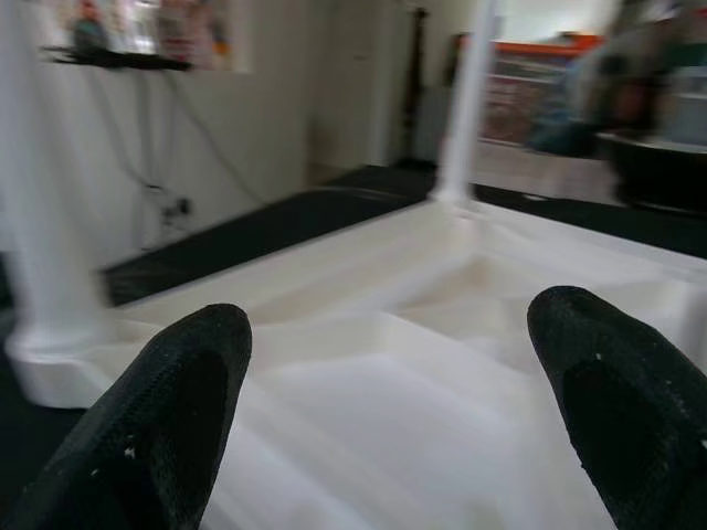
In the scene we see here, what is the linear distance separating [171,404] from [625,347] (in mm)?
72

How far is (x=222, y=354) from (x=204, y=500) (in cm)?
2.4

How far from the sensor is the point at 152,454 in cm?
6.3

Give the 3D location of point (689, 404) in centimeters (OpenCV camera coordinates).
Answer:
(4.6, 2.0, 6.1)

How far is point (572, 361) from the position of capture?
0.271 feet

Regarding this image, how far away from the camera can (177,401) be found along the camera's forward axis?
6.8 centimetres

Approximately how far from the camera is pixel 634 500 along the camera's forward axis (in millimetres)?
68

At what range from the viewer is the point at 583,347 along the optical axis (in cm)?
7.9

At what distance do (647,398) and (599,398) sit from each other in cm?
1.0

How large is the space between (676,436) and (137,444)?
0.073 m

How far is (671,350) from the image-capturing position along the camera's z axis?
7.0 cm

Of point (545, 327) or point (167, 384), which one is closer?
point (167, 384)

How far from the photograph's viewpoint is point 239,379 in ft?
0.293

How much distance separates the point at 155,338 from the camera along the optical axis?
0.078 meters

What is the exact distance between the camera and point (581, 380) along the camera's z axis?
0.262 ft

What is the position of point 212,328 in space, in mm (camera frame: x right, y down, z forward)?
(-25, 12, 80)

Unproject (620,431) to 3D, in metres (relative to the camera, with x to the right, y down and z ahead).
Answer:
(0.042, 0.027, 0.070)

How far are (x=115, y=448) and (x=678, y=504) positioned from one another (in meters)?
0.077

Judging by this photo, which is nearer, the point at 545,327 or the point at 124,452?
the point at 124,452
